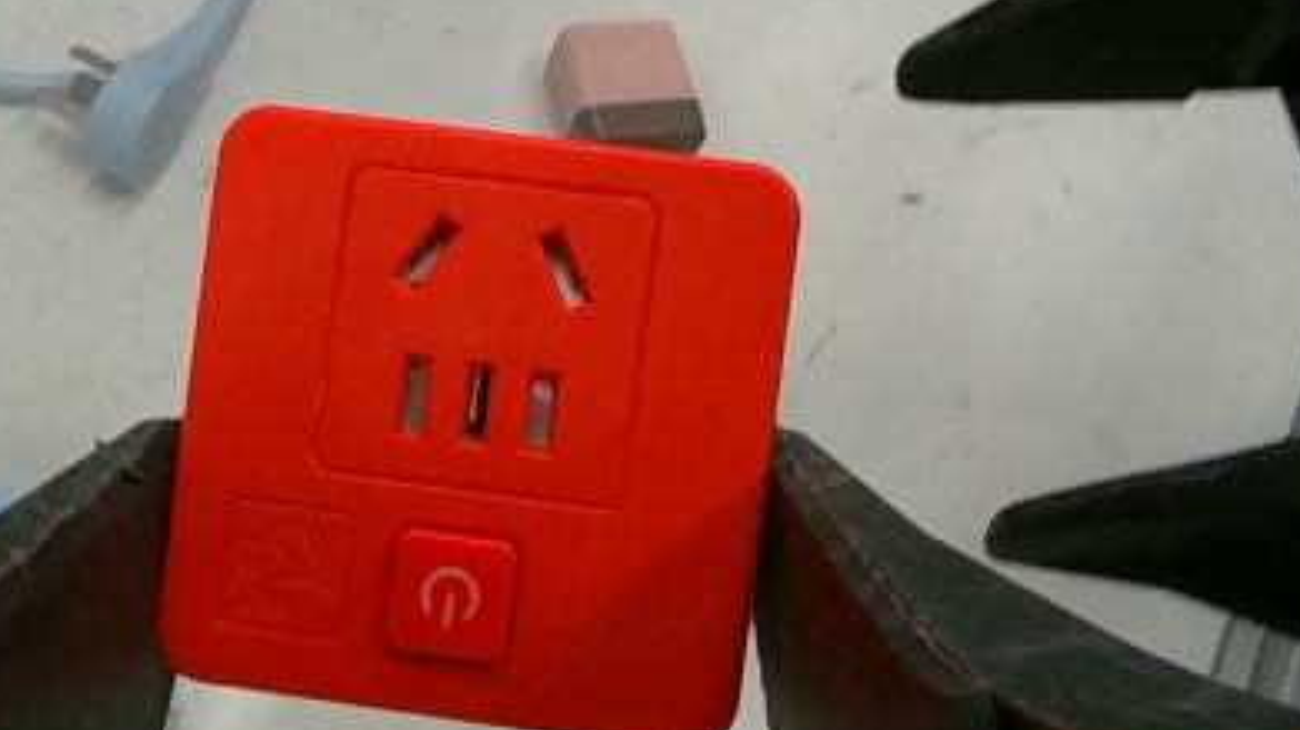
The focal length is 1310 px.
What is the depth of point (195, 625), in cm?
13.0
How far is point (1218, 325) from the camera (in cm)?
45.8
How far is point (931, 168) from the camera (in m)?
0.457
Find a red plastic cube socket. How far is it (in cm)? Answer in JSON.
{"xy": [488, 375], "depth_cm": 13.1}
